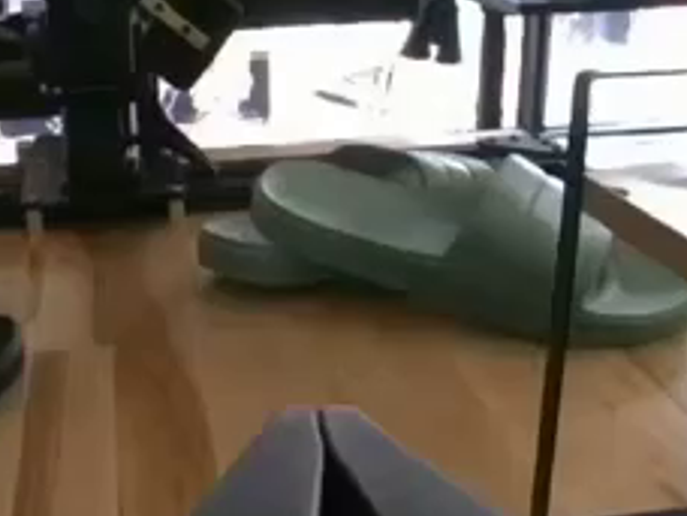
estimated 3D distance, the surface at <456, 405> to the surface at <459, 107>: 275 cm
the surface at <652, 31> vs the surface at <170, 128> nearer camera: the surface at <170, 128>
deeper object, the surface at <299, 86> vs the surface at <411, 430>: the surface at <299, 86>
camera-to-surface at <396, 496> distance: 8 cm
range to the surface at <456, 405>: 50 cm
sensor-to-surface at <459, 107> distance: 317 cm
